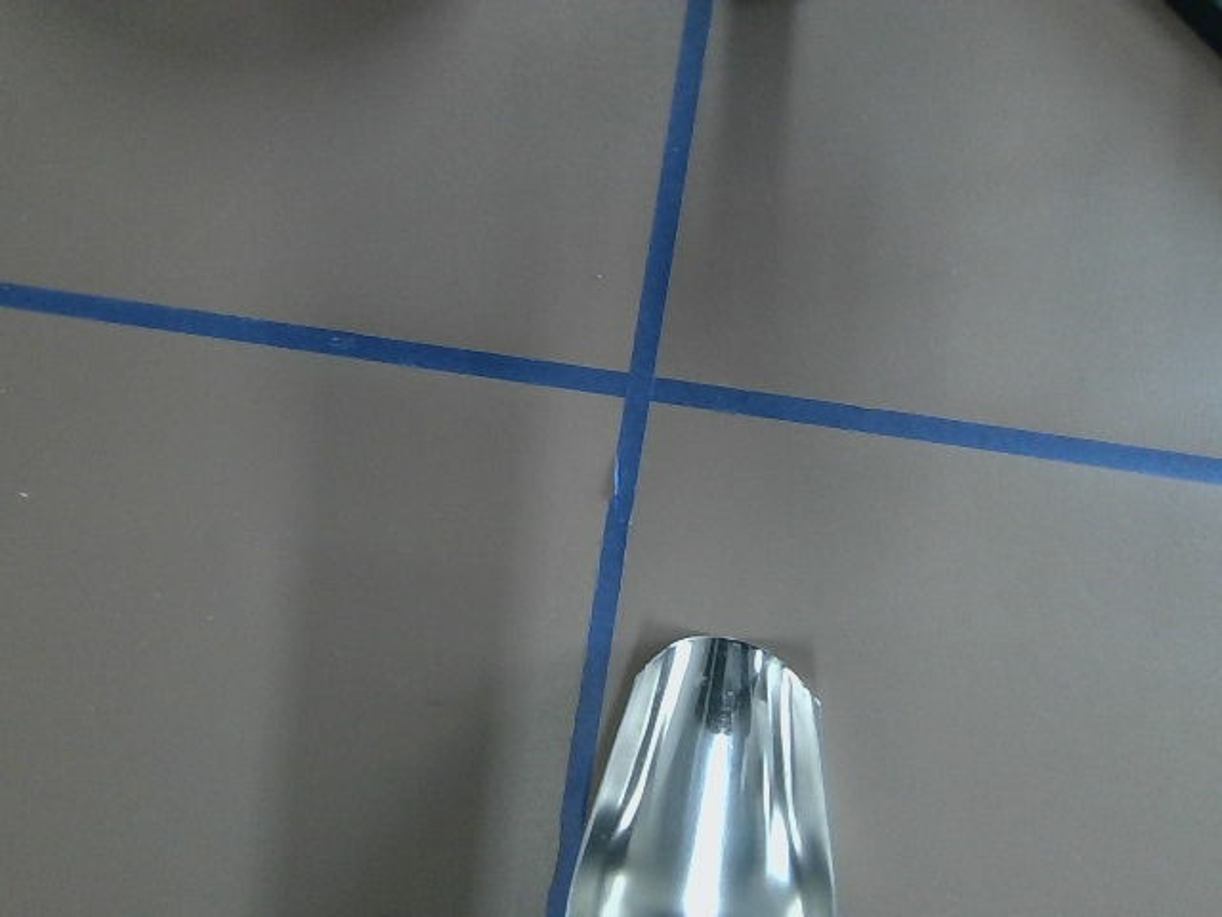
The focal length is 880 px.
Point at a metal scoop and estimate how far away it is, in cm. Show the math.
Position in the image: (707, 826)
Edges: (604, 776), (821, 776)
Size in the image = 821 - 604 = 217 px
Physical size ~ 8.3 cm
Depth = focal length * physical size / size in the image = 880 * 8.3 / 217 = 33.7 cm
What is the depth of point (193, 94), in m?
0.350
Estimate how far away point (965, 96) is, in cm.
34.2
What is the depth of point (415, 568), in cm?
35.4
